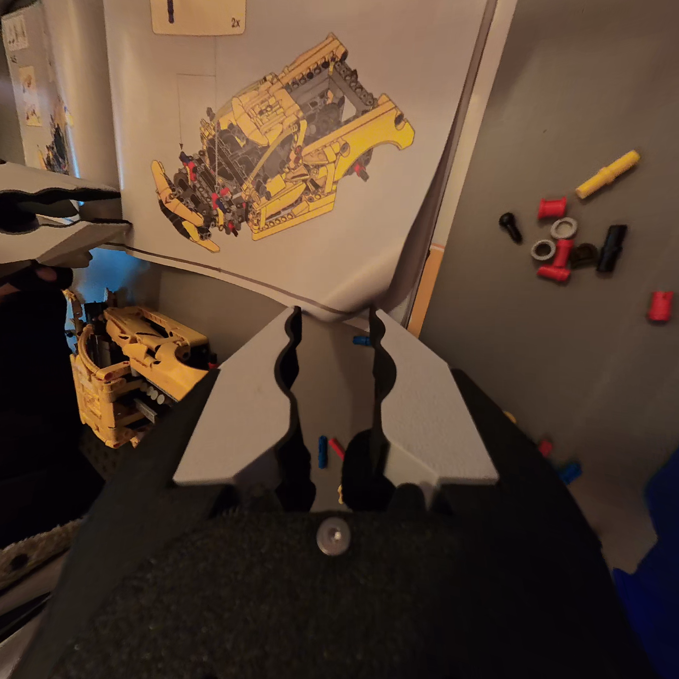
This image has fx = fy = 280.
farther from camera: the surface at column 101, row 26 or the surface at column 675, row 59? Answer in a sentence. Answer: The surface at column 101, row 26 is farther.
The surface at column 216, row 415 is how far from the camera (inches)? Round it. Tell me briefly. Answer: About 3in from the camera.
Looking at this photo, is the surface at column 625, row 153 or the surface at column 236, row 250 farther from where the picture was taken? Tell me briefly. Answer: The surface at column 236, row 250.
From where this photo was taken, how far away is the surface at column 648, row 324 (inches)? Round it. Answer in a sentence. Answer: That's 4in.
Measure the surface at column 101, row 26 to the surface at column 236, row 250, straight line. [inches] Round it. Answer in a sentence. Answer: I'd say 7in.
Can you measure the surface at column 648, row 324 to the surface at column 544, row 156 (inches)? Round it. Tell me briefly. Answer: About 3in, straight-line.
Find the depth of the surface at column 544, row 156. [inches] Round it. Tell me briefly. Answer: About 4in from the camera.
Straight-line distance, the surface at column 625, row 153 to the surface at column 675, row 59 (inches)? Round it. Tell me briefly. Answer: Around 1in.
